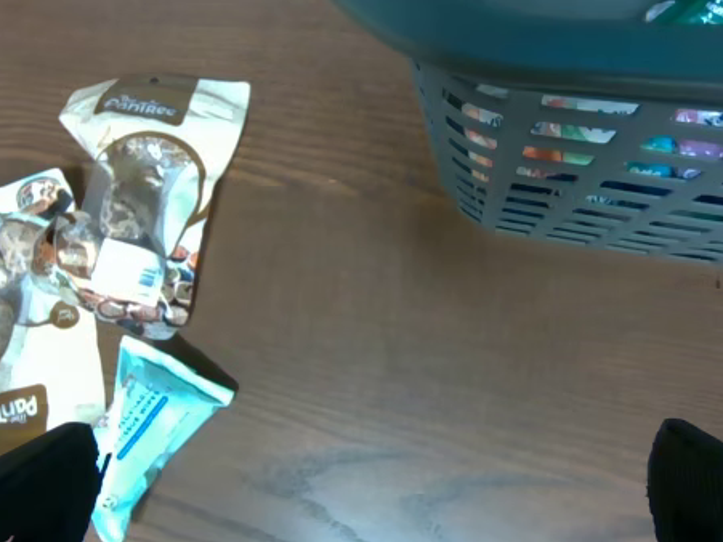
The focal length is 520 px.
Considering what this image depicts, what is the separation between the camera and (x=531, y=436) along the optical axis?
35.4 centimetres

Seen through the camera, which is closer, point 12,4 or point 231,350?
point 231,350

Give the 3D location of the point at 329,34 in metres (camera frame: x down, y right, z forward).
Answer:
(-0.200, -0.028, 0.438)

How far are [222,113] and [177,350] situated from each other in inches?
7.59

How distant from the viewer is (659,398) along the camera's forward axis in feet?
1.148

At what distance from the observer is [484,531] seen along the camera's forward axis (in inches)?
13.60

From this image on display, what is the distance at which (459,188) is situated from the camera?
0.296 metres

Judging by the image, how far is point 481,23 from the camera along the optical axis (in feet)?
0.388

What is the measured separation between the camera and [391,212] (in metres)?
0.399

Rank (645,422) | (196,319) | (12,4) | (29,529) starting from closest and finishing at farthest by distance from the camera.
1. (29,529)
2. (645,422)
3. (196,319)
4. (12,4)

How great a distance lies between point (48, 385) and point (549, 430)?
0.372 m

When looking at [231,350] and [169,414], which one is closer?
[169,414]

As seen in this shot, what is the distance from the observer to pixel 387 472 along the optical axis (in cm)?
36.0

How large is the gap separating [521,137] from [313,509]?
289 millimetres

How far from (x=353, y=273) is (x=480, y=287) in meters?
0.093

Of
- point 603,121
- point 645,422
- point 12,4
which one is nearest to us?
point 603,121

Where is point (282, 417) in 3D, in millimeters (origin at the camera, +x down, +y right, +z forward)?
(106, -57, 376)

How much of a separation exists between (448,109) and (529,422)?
0.244m

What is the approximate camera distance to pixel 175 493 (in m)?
0.374

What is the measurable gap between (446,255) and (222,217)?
0.588 feet

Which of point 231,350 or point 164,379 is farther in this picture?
point 231,350

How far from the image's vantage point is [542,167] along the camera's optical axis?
214 mm

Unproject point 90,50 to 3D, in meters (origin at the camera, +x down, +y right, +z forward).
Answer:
(-0.202, -0.249, 0.466)
